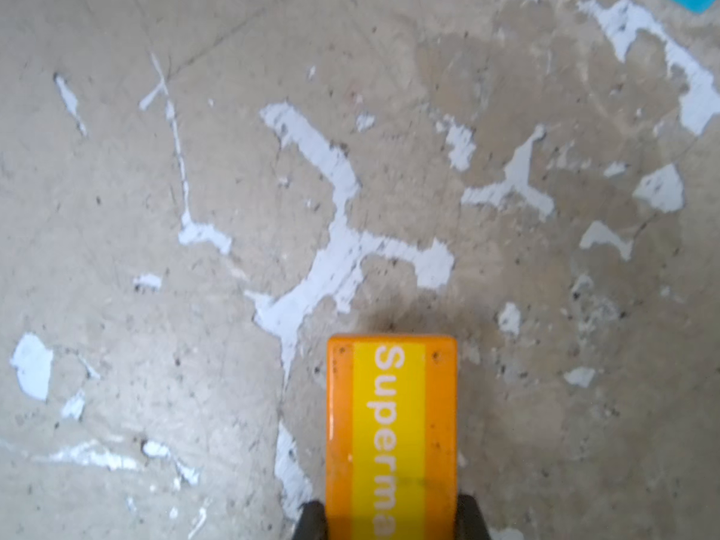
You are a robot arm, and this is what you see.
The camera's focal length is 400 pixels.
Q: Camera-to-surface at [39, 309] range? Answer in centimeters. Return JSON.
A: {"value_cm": 12.0}
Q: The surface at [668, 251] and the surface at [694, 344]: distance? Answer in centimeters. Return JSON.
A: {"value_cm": 2.7}
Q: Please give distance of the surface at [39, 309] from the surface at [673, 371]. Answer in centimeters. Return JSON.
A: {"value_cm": 18.7}
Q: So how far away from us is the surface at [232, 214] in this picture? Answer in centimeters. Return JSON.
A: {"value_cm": 12.2}
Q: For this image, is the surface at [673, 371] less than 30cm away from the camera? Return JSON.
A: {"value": true}
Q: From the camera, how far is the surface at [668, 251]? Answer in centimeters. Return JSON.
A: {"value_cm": 11.9}
